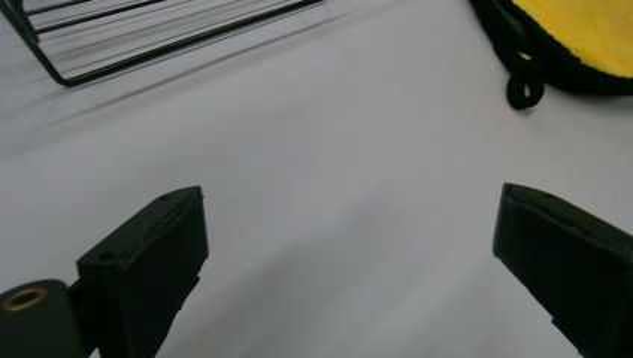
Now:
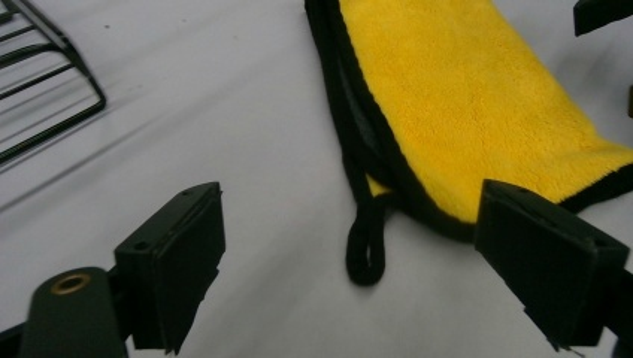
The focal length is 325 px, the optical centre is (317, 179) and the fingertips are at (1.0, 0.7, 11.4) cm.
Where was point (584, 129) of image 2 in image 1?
out of view
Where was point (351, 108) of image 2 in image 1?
[502, 13]
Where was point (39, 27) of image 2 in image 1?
out of view
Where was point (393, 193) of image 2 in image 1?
[548, 58]
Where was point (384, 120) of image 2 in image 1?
[531, 18]
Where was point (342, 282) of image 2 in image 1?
[501, 106]
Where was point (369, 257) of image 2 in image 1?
[527, 92]
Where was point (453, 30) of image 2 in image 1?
out of view
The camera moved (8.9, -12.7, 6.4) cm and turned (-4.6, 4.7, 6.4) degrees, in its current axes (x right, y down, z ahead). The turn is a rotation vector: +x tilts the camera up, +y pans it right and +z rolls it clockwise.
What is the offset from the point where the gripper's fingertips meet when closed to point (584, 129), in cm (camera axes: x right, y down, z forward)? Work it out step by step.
In image 1: out of view, so can't triangulate
Depth by eye ~ 20.1 cm
Right of the camera ~ 16.7 cm
Down from the camera ~ -3.1 cm
From the fingertips = (right, down, depth) - fingertips = (16.7, -3.1, 20.1) - (1.0, 0.7, 11.4) = (15.7, -3.8, 8.7) cm
If I closed now, would that point be between the fingertips? no
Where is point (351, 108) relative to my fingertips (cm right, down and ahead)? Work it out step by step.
In image 1: (502, 13)
Lens distortion: small
With the camera's turn undone = (502, 13) rotated by (4.6, -4.7, -6.4) degrees = (455, -32)
Shift in y = -32 - 108 = -140 px
Pixels from centre = -32 - 179 = -211 px
Depth = (focal length * move down - pixels from centre * move ahead) / shift = (325 * (-12.7) - (-211) * 6.4) / (-140) = (-4127.5 - (-1350.4)) / (-140) = -2777.1 / (-140) = 19.8 cm
Right of the camera = (x - centre x) * depth / focal length = (351 - 317) * 19.8 / 325 = 2.1 cm
Down from the camera = (y - centre y) * depth / focal length = (108 - 179) * 19.8 / 325 = -4.3 cm
From the fingertips = (right, down, depth) - fingertips = (2.1, -4.3, 19.8) - (1.0, 0.7, 11.4) = (1.1, -5.0, 8.4) cm
If I closed now, would that point be between the fingertips? no
